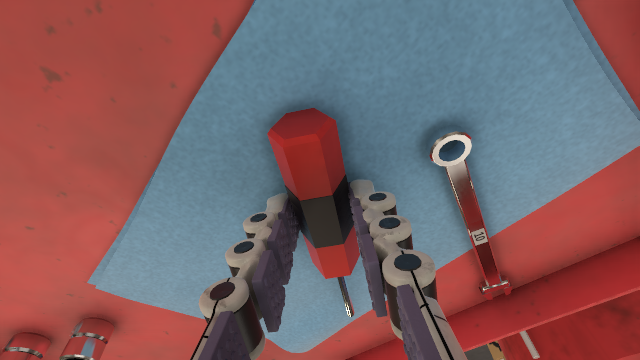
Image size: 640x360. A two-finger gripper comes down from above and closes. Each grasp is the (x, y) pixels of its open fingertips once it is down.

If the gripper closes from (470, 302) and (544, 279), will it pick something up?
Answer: No

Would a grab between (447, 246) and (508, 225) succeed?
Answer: Yes

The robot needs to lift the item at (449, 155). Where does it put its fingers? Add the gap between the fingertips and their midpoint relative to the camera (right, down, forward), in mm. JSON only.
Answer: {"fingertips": [[449, 239], [502, 220]], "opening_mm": 34, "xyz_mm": [102, 33, 201]}

